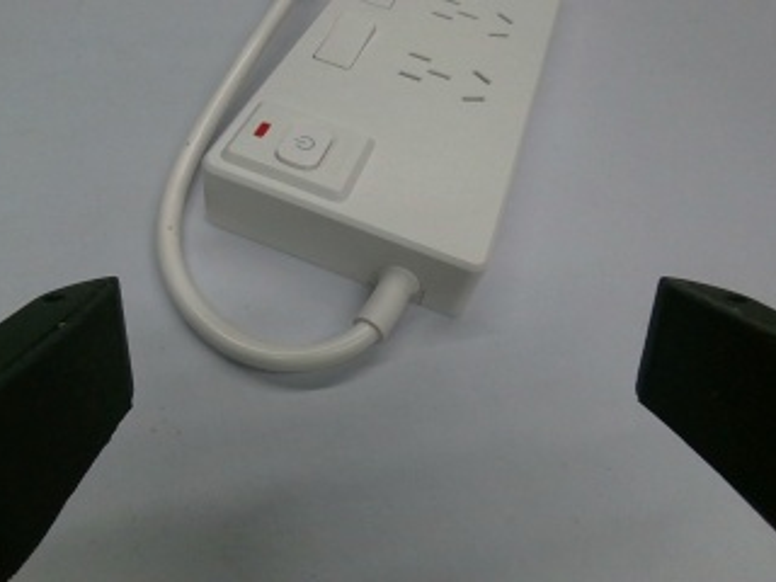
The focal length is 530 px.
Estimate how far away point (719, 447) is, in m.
0.080
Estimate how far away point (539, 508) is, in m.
0.134
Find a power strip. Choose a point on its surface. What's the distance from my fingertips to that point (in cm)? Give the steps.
Where the fingertips would meet: pixel (396, 300), depth ~ 11.2 cm
Power strip: pixel (362, 161), depth ~ 15.7 cm
Ahead = object depth - fingertip depth = 15.7 - 11.2 = 4.5 cm
Right of the fingertips ~ -0.6 cm
Down from the fingertips ~ -4.1 cm
Distance = sqrt(ahead**2 + right**2 + down**2) = sqrt(4.5**2 + (-0.6)**2 + (-4.1)**2) = 6.1 cm
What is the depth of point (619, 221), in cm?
19.1
